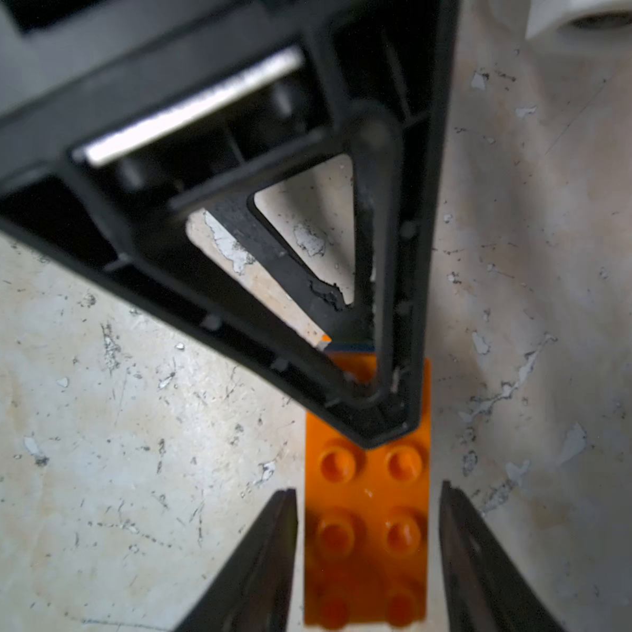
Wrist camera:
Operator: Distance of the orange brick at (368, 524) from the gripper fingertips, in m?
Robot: approx. 0.004 m
